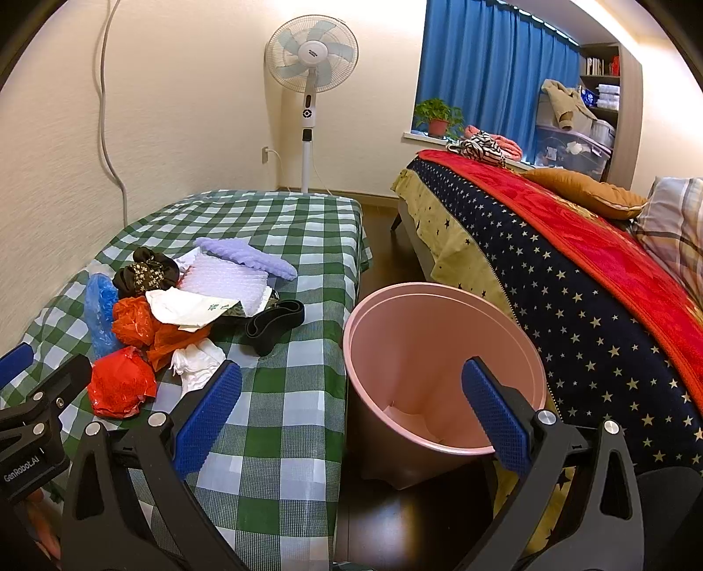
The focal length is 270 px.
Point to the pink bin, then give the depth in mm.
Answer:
(444, 352), 406 mm

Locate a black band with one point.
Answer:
[275, 325]

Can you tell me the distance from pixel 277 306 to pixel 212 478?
17.1 cm

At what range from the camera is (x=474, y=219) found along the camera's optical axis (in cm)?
47.6

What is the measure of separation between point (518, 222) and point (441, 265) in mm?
236

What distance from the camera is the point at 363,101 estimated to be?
50.55 inches

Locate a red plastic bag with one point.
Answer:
(121, 382)

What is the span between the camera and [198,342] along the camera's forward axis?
8.29 inches

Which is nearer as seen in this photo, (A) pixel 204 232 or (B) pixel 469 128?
(A) pixel 204 232

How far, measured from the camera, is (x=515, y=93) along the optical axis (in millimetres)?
1570

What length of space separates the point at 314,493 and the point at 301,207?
528 millimetres

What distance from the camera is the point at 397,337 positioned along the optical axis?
0.40 m

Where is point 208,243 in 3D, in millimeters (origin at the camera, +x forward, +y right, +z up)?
(315, -187, 58)

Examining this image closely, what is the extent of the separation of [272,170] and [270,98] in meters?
0.43

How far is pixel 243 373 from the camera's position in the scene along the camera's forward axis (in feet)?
0.71

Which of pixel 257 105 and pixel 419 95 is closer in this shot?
pixel 257 105

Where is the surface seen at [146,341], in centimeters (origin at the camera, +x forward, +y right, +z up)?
(19.7, -19.2, -5.0)

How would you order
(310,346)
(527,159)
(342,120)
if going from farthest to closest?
(527,159) > (342,120) > (310,346)

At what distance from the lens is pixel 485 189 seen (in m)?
0.47

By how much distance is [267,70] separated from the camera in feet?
3.14

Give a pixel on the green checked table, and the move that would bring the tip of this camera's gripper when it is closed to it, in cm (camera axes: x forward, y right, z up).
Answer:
[281, 422], offset (5.1, -5.3, -6.4)

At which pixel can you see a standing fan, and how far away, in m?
[310, 88], 1.071 m
